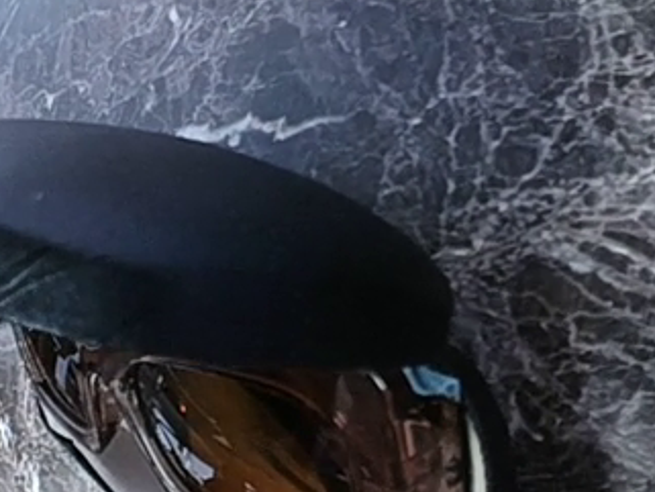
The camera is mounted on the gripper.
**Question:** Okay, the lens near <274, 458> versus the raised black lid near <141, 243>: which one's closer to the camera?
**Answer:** The raised black lid is closer.

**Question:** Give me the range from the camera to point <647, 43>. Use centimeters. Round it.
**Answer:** It's roughly 9 centimeters from the lens.

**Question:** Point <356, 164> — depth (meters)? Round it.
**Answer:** Looks like 0.14 meters.

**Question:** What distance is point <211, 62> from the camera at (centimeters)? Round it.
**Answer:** Looks like 18 centimeters.

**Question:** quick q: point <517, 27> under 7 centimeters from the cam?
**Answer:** no

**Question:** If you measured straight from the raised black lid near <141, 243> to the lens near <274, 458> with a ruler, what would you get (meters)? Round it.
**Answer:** 0.05 meters or so.

